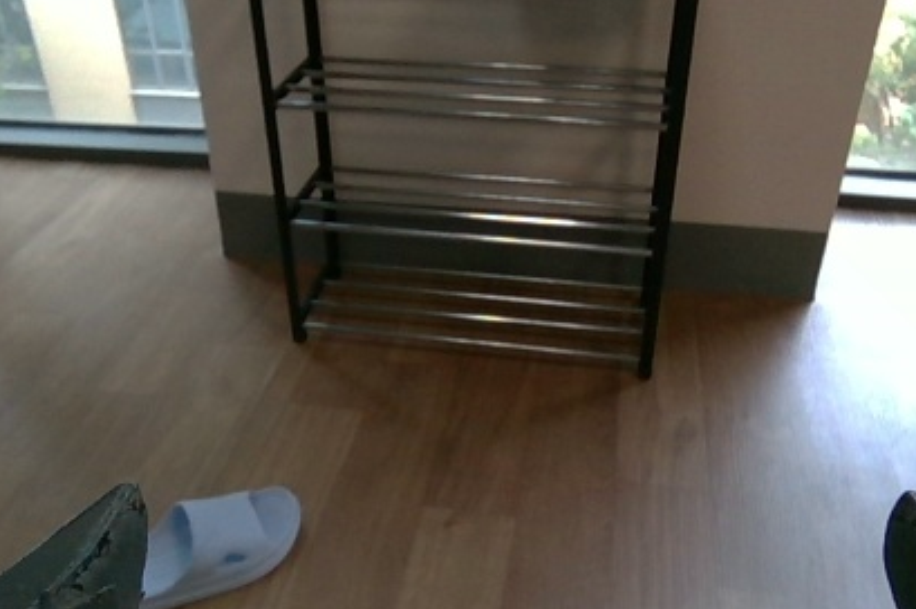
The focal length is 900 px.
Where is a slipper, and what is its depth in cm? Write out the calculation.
Position in the image: (211, 545)
Opposite edges: (200, 499), (228, 589)
Size in the image = √((228 − 200)² + (589 − 499)²) = 94 px
Real size ≈ 9.5 cm
Distance from the camera = focal length × real size ÷ size in the image = 900 × 9.5 ÷ 94 = 91.0 cm
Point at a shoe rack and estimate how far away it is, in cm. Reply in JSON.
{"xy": [325, 225], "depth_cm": 132.2}
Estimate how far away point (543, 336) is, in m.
1.216
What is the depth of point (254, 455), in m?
1.010
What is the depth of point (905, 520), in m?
0.095
